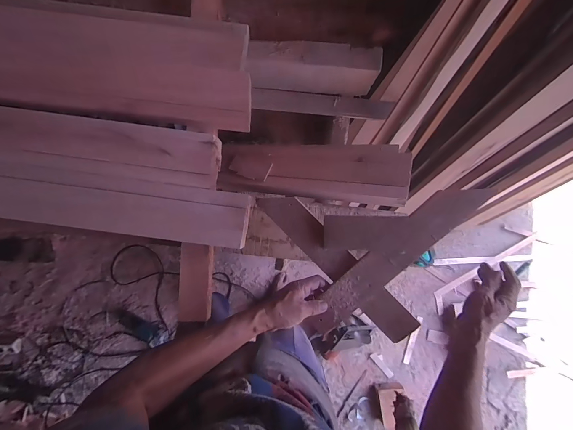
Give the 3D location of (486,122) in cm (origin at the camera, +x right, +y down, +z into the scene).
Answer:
(50.4, -23.4, 72.2)

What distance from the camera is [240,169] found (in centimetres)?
72.2

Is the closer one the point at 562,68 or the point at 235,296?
the point at 562,68

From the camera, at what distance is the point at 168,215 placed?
22.33 inches

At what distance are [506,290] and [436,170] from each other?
0.511 m

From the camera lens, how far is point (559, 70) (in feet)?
1.766

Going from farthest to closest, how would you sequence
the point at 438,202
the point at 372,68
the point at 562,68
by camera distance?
the point at 372,68, the point at 562,68, the point at 438,202

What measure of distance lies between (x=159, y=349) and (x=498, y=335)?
5.090 feet

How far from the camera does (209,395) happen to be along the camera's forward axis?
1.257 feet

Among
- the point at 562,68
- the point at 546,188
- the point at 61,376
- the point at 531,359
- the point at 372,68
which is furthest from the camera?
the point at 531,359

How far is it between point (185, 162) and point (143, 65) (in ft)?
0.666

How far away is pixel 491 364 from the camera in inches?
52.91

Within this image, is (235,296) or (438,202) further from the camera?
(235,296)

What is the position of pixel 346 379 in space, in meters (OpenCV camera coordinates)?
(0.278, 0.757, 1.318)

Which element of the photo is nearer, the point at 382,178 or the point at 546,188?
the point at 382,178

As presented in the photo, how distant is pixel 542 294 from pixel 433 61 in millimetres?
1411

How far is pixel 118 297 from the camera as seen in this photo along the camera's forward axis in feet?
4.199

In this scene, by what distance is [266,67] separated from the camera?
724mm

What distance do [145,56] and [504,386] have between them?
1864 mm

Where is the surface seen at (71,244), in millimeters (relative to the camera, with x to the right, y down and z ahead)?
(-939, 128, 1252)

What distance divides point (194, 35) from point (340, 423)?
60.49 inches

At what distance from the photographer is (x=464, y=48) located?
0.542 meters

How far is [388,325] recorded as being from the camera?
50.9cm
